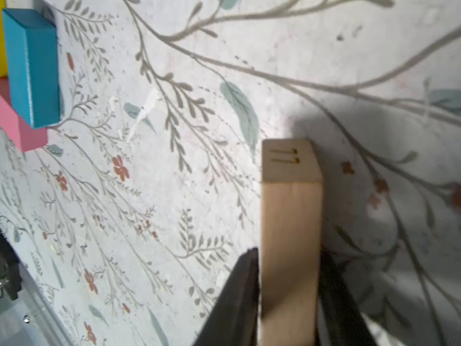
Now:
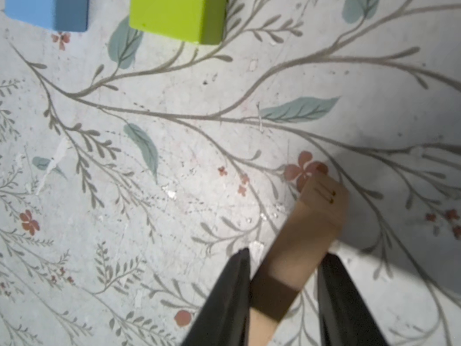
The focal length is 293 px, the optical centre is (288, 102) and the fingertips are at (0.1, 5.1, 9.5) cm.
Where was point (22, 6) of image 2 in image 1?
out of view
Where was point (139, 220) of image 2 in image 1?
[228, 198]
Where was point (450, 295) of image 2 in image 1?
out of view
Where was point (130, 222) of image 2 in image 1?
[218, 197]
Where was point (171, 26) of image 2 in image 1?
out of view
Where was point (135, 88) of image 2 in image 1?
[239, 37]
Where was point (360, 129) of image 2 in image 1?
out of view
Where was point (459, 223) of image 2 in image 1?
out of view
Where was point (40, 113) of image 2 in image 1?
[132, 55]
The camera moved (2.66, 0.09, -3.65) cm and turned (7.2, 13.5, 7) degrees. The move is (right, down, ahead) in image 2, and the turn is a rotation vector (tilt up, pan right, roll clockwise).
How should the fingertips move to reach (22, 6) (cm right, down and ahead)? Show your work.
Same point in image 1: out of view, so can't triangulate
Depth: about 11.9 cm
Right of the camera: about -10.8 cm
Down from the camera: about -3.7 cm
From the fingertips = (right, down, depth) - fingertips = (-10.8, -3.7, 11.9) - (0.1, 5.1, 9.5) = (-10.9, -8.8, 2.4) cm
Between the fingers? no
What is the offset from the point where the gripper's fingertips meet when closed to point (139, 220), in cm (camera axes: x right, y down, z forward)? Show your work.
Same point in image 1: (228, 198)
Lens distortion: small
Corrected for the turn = (228, 198) rotated by (-7.2, -13.5, -7) degrees = (162, 263)
Disparity in y = 263 - 220 = 43 px
Pixels from centre = 263 - 102 = 161 px
Depth = (focal length * move down - pixels from centre * move ahead) / disparity = (293 * 0.09 - 161 * (-3.65)) / 43 = (26.37 - (-587.65)) / 43 = 614.02 / 43 = 14.3 cm
Right of the camera: about -7.3 cm
Down from the camera: about 5.4 cm
From the fingertips = (right, down, depth) - fingertips = (-7.3, 5.4, 14.3) - (0.1, 5.1, 9.5) = (-7.4, 0.3, 4.8) cm
Between the fingers? no
